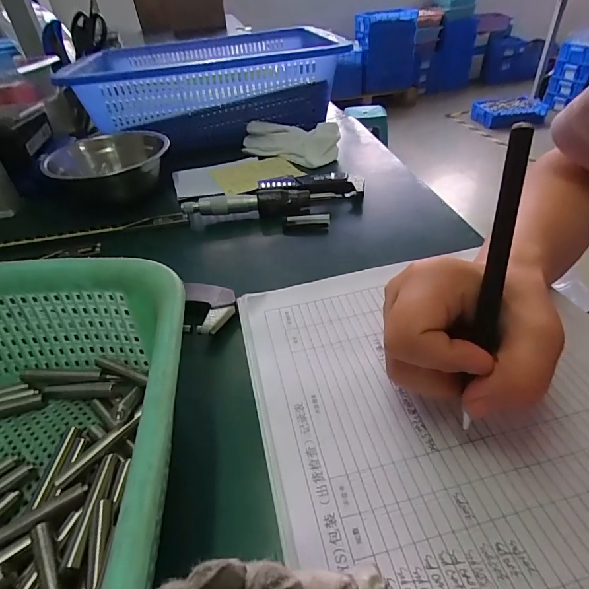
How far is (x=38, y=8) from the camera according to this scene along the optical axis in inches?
27.04

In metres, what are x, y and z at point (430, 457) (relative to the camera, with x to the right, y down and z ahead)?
(0.065, 0.078, 0.187)

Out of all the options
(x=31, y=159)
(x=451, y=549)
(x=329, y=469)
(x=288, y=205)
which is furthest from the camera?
(x=31, y=159)

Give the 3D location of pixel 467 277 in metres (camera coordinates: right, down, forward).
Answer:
(0.078, -0.008, 0.176)

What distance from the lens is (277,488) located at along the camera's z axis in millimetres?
184

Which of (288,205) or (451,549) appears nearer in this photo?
(451,549)

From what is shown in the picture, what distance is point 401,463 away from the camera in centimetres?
18.6

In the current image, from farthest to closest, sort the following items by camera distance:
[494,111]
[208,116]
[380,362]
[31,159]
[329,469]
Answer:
[494,111] > [208,116] > [31,159] > [380,362] > [329,469]

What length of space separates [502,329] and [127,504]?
0.524 feet

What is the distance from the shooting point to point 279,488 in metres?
0.18

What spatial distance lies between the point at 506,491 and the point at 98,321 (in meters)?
0.22

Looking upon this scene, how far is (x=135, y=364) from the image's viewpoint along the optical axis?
0.23 m

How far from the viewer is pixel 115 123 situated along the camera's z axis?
1.518 ft

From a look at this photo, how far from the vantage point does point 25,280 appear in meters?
0.20

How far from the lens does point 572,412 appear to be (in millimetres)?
198

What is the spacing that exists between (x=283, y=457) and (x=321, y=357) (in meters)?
0.07

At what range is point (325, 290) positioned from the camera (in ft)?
0.93

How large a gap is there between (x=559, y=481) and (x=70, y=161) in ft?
1.57

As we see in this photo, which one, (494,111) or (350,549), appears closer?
(350,549)

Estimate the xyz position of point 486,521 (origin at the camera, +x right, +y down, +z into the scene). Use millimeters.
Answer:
(81, 96, 164)

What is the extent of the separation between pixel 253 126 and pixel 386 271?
11.82 inches

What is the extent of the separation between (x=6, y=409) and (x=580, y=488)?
0.28 metres

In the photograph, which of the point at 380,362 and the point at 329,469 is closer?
the point at 329,469
